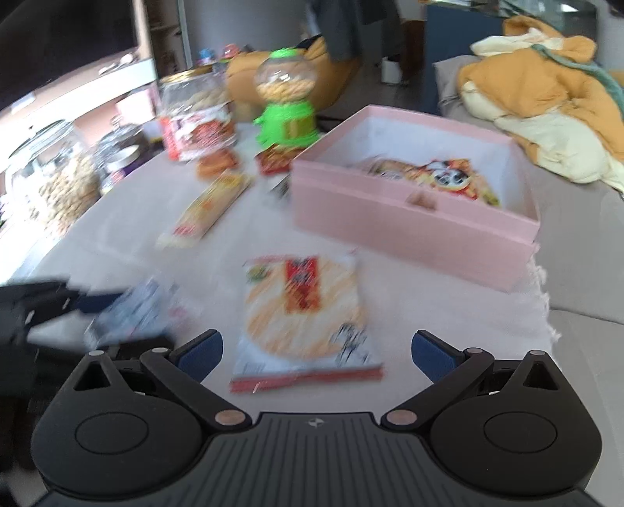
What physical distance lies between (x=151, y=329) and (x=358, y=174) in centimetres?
18.7

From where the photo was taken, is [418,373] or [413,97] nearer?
[418,373]

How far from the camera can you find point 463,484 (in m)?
0.035

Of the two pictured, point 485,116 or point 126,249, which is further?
point 485,116

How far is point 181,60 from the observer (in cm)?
190.2

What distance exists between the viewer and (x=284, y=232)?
261 millimetres

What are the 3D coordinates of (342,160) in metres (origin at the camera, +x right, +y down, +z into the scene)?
(0.029, -0.113, 0.302)

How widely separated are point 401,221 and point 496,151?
208 mm

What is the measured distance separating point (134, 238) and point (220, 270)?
128 mm

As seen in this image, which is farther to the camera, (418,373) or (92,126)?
(92,126)

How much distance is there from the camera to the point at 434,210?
0.195 metres

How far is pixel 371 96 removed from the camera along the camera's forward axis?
255.5cm

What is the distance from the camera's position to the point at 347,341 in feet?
0.596

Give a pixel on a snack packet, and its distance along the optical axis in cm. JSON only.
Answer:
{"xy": [433, 178], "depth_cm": 25.0}

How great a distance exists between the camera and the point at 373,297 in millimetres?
205

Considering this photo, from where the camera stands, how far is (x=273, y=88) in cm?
34.3

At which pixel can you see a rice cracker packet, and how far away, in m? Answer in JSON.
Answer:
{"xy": [306, 308], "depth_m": 0.201}

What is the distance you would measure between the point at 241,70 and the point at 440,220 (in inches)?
63.23

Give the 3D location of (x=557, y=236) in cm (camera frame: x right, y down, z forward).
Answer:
(40.7, -4.6, 36.3)
